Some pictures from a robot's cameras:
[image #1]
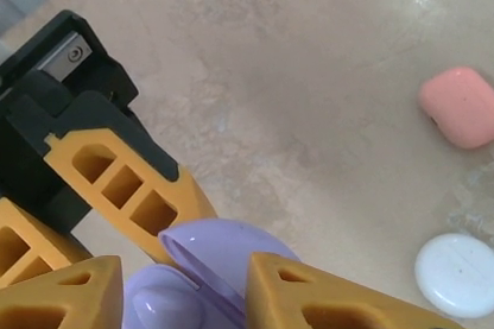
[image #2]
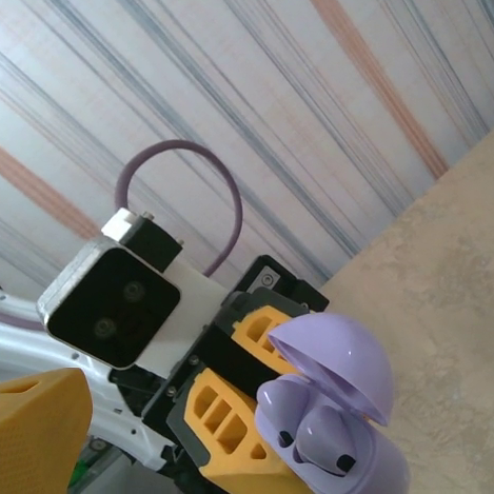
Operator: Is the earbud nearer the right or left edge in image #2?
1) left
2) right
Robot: 2) right
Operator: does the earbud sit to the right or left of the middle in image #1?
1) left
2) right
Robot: 1) left
